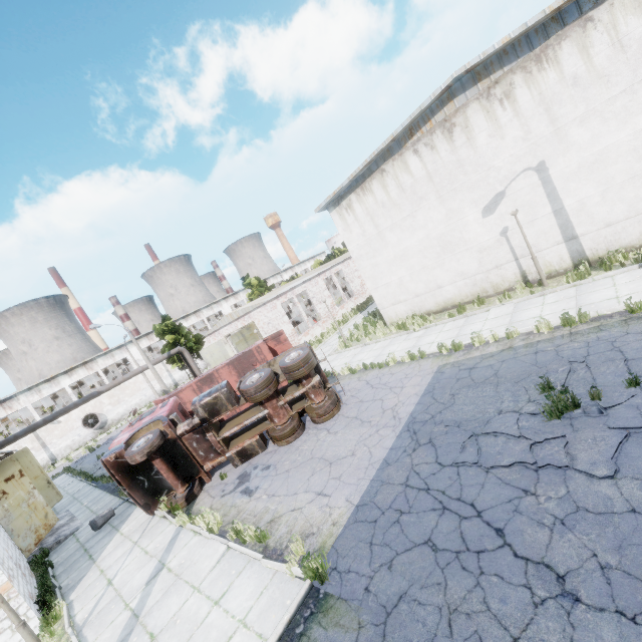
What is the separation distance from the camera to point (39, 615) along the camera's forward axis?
8.98m

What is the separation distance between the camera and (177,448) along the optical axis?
11.5 m

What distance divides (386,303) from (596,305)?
32.8 feet

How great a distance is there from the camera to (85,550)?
12055mm

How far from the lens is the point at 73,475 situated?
85.7 feet

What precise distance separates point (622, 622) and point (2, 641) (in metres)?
13.2

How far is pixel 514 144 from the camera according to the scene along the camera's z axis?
12.4 m

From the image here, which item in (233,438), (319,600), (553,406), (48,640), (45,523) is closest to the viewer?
(319,600)

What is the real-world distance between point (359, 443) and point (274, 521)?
9.78ft

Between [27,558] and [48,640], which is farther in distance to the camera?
[27,558]

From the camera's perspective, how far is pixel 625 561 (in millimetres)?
3893

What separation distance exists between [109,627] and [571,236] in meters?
18.7

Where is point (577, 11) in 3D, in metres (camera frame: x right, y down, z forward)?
(8.12, -9.80, 10.16)

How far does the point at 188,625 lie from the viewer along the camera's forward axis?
636 cm

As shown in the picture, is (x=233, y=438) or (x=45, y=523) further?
(x=45, y=523)

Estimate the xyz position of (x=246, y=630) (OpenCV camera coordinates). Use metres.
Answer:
(-1.31, 5.41, 5.61)

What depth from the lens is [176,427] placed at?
12.3 meters

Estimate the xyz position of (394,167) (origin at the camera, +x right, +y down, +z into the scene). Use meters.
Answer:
(3.50, -7.32, 15.25)

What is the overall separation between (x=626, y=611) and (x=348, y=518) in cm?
443

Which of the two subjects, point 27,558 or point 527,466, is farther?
point 27,558

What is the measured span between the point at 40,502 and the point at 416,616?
18.9 meters

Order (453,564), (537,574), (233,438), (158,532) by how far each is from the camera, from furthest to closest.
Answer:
(233,438), (158,532), (453,564), (537,574)

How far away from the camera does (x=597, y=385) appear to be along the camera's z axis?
6727 mm
